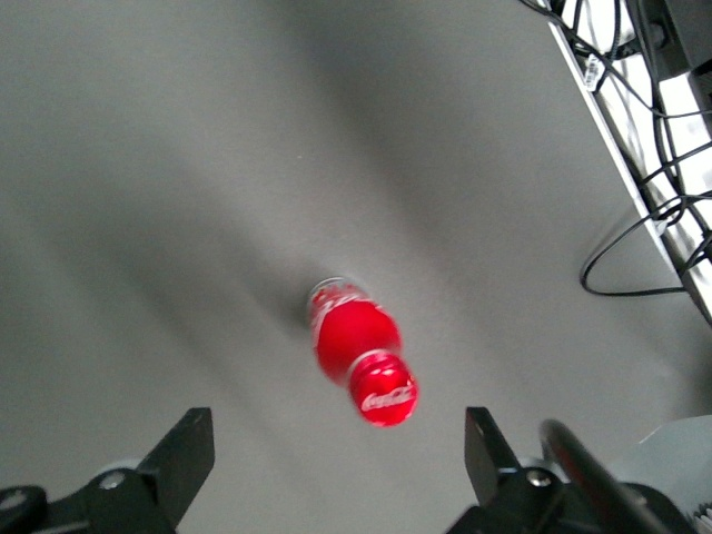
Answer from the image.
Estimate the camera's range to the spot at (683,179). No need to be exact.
395mm
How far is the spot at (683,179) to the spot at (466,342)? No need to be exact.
254mm
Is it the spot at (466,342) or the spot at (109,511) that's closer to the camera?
the spot at (109,511)
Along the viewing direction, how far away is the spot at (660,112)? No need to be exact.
380mm
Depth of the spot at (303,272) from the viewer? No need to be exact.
346mm
